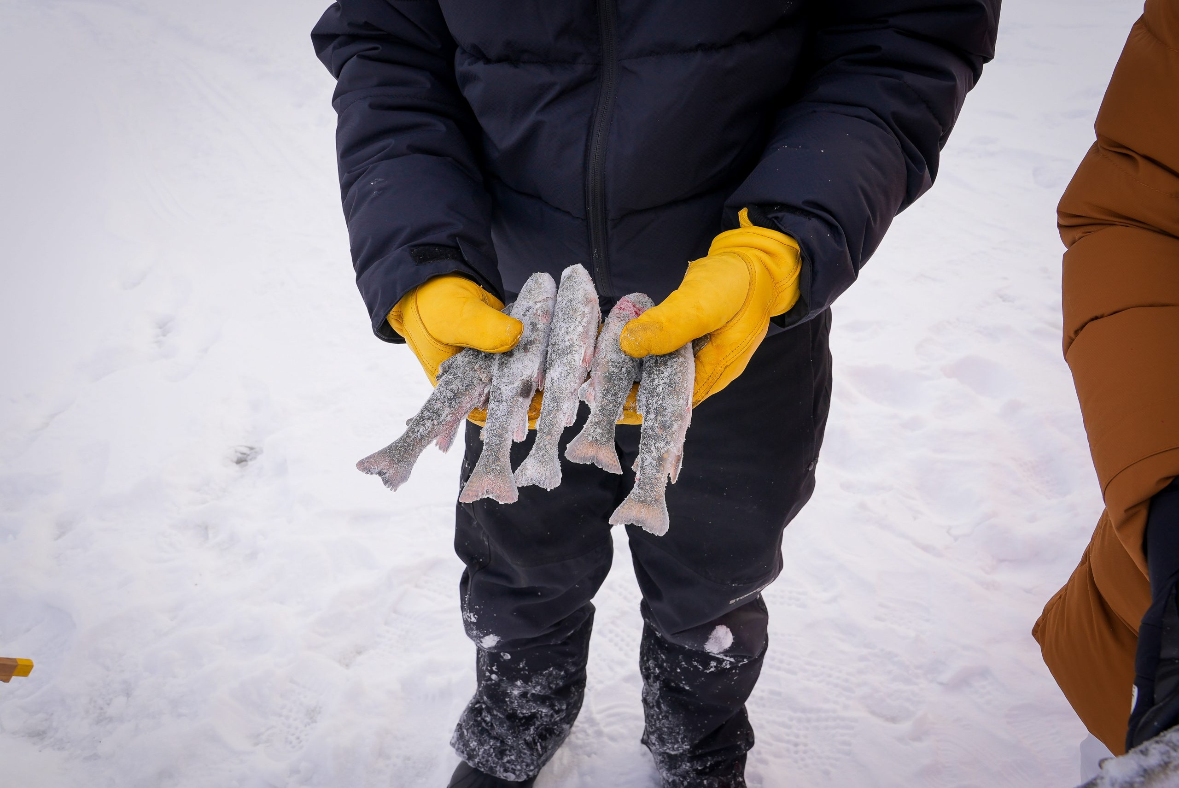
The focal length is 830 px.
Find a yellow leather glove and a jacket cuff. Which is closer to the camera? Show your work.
Yellow leather glove: at (723, 303), depth ≈ 71.4 cm
Jacket cuff: at (416, 273), depth ≈ 79.1 cm
Depths: 71.4 < 79.1
Answer: yellow leather glove
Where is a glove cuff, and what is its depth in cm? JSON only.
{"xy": [765, 257], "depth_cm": 75.7}
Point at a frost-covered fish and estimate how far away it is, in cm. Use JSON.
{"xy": [513, 393], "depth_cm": 77.5}
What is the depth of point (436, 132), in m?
0.874
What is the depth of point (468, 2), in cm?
79.1
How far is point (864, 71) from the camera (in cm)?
79.0
